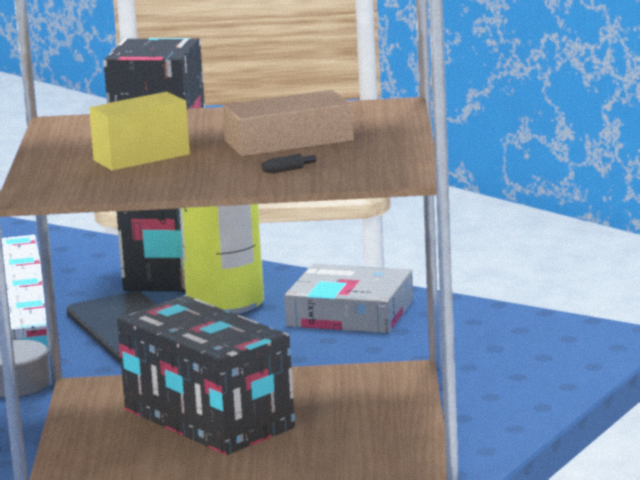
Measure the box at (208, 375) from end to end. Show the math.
Physical size ≈ 14.3 cm
Edge pixels: (119, 342), (293, 408)
Apparent size = √((293 − 119)² + (408 − 342)²) = 186 px
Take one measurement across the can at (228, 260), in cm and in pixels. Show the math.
Physical size ≈ 6.5 cm
Edge pixels: (184, 263), (261, 258)
Apparent size = √((261 − 184)² + (263 − 258)²) = 77 px
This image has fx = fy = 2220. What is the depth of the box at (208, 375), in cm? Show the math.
Distance from the camera = focal length × physical size ÷ apparent size = 2220 × 14.3 ÷ 186 = 170.7 cm
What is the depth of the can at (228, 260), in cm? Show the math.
Distance from the camera = focal length × physical size ÷ apparent size = 2220 × 6.5 ÷ 77 = 187.4 cm
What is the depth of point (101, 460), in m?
1.598
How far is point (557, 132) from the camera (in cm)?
449.4
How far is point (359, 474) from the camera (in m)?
1.554
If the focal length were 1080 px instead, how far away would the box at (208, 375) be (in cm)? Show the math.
Distance from the camera = focal length × physical size ÷ apparent size = 1080 × 14.3 ÷ 186 = 83.0 cm
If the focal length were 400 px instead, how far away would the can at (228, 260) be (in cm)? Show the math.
Distance from the camera = focal length × physical size ÷ apparent size = 400 × 6.5 ÷ 77 = 33.8 cm
